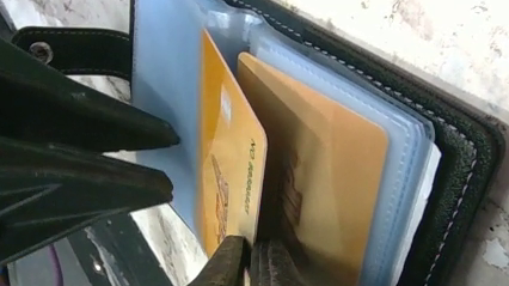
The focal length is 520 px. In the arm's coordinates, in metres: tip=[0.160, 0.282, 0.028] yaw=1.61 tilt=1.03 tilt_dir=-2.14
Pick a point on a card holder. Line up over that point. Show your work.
Card holder: pixel (176, 8)
Spot straight below the gripper: (299, 228)
Gap right in the picture ≈ -0.048 m
Gap up in the picture ≈ 0.063 m
Picture right, in the arm's axes = (cos(yaw), sin(yaw)) = (cos(1.61), sin(1.61)) = (-0.039, 0.999)
Picture up, in the arm's axes = (-sin(yaw), cos(yaw)) = (-0.999, -0.039)
Move = gap right × picture right + gap up × picture up = -0.048 × (-0.039, 0.999) + 0.063 × (-0.999, -0.039) = (-0.061, -0.050) m
New position = tip + move = (0.160, 0.282) + (-0.061, -0.050) = (0.099, 0.232) m
Length of the move = √((-0.061)² + (-0.050)²) = 0.079 m
Lined up before moving (within 0.02 m)? 0.079 ≥ 0.02, so no
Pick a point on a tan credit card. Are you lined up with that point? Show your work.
Tan credit card: pixel (232, 156)
Spot straight below the gripper: (299, 228)
Gap right in the picture ≈ -0.010 m
Gap up in the picture ≈ 0.023 m
Picture right, in the arm's axes = (cos(yaw), sin(yaw)) = (cos(1.61), sin(1.61)) = (-0.039, 0.999)
Picture up, in the arm's axes = (-sin(yaw), cos(yaw)) = (-0.999, -0.039)
Move = gap right × picture right + gap up × picture up = -0.010 × (-0.039, 0.999) + 0.023 × (-0.999, -0.039) = (-0.023, -0.011) m
New position = tip + move = (0.160, 0.282) + (-0.023, -0.011) = (0.137, 0.271) m
Length of the move = √((-0.023)² + (-0.011)²) = 0.025 m
Lined up (within 0.02 m)? 0.025 ≥ 0.02, so no
